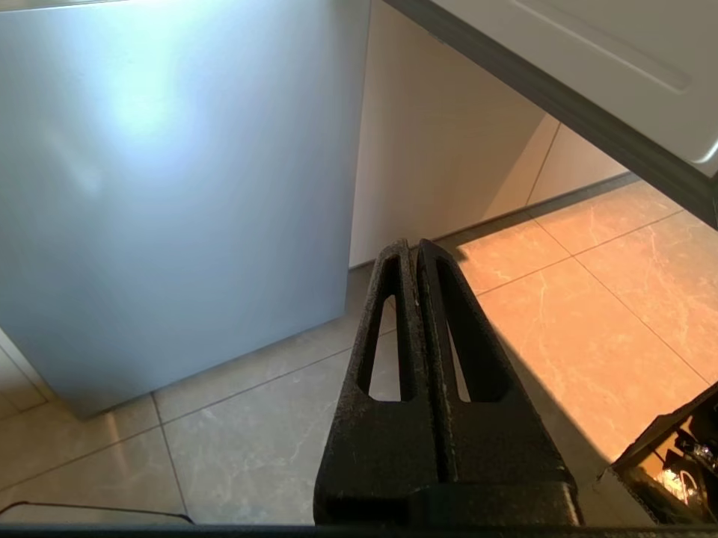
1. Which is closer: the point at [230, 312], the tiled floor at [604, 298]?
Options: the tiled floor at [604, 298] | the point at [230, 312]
the point at [230, 312]
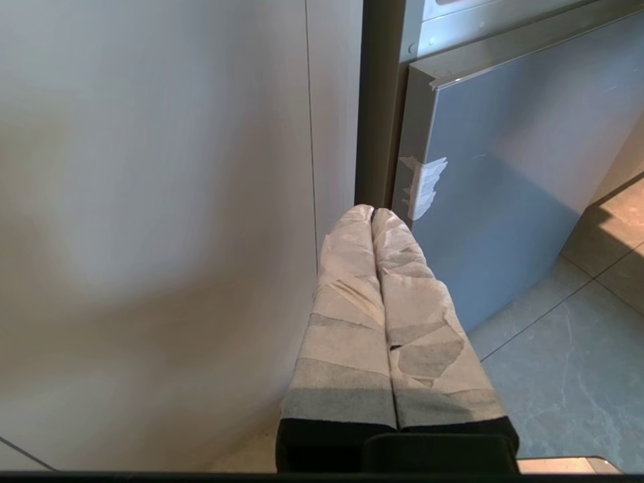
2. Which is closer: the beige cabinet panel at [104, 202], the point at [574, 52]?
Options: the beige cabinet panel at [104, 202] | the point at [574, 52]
the beige cabinet panel at [104, 202]
